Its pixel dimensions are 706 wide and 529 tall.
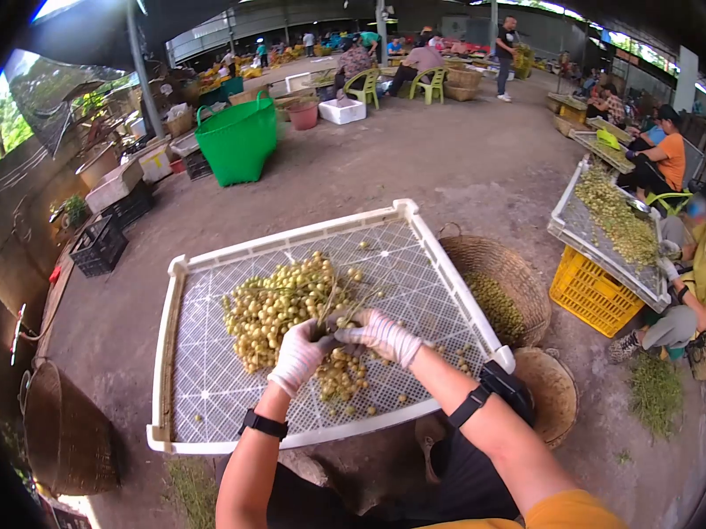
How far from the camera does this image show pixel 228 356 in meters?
0.568

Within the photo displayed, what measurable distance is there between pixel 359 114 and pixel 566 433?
263.7cm

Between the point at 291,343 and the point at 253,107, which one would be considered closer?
the point at 291,343

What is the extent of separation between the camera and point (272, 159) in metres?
1.878

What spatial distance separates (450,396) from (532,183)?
1.726 meters

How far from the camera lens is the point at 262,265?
75.0cm

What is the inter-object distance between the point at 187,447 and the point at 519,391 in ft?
2.051

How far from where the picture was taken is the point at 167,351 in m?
0.545

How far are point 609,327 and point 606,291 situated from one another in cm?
20.6

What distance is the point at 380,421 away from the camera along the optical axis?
43.3cm

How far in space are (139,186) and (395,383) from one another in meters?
2.366

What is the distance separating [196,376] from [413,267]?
619 mm

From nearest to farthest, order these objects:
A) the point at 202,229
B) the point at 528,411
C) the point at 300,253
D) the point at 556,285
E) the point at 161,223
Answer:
the point at 528,411 → the point at 300,253 → the point at 556,285 → the point at 202,229 → the point at 161,223

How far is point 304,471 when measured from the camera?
592 millimetres

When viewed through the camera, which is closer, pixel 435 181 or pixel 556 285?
pixel 556 285

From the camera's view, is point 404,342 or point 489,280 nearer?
point 404,342

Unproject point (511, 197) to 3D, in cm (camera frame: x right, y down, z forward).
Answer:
(94.1, -40.1, 138.7)

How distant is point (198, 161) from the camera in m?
1.776

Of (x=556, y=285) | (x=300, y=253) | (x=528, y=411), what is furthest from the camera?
(x=556, y=285)

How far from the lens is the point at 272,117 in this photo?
5.104 ft

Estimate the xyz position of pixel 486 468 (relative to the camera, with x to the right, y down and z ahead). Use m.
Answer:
(0.206, 0.330, 0.301)

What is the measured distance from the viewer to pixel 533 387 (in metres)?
0.660

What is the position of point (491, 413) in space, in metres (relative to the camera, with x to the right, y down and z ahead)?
(0.178, 0.197, 0.283)
